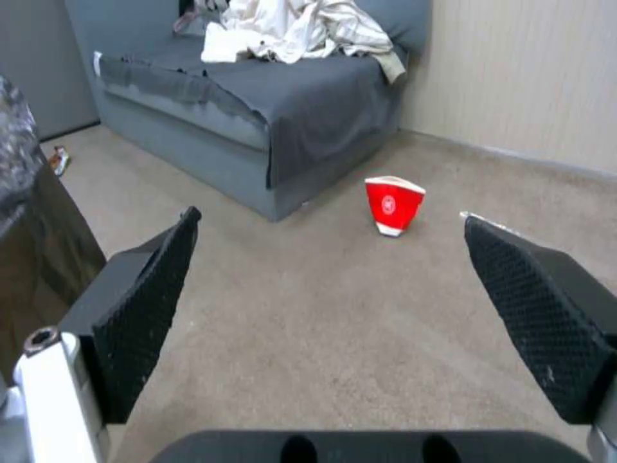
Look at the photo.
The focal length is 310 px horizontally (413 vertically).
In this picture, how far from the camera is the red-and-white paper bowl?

Its depth is about 80.6 cm.

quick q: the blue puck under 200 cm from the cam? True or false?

I can't answer that: there isn't a blue puck in the photo.

